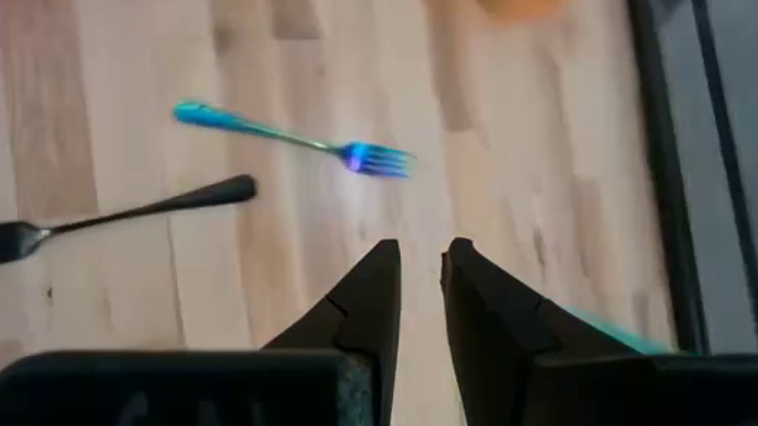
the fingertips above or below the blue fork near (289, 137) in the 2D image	below
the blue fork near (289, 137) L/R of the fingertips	left
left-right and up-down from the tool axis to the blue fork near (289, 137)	left: 78 millimetres, then down: 38 millimetres
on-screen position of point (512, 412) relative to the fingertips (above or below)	below
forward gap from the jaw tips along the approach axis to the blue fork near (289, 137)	249 millimetres
